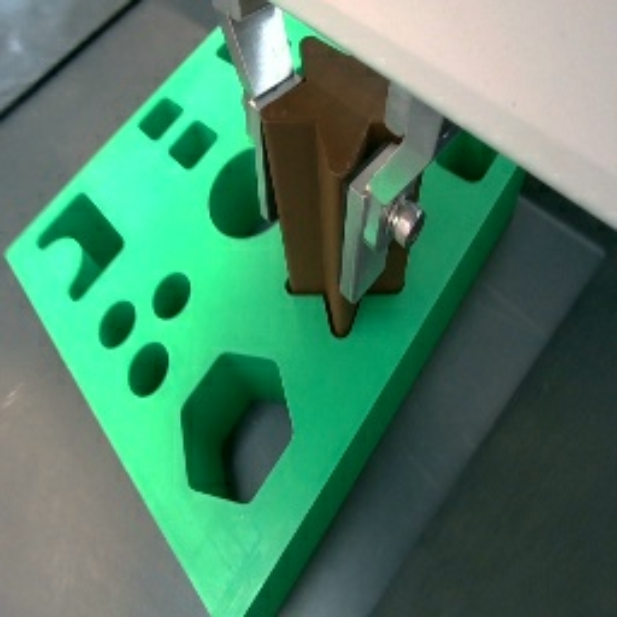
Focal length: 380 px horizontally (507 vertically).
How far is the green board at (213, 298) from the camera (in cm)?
21.4
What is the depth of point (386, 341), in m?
0.161
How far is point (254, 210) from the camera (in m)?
0.242
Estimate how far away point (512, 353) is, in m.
0.202
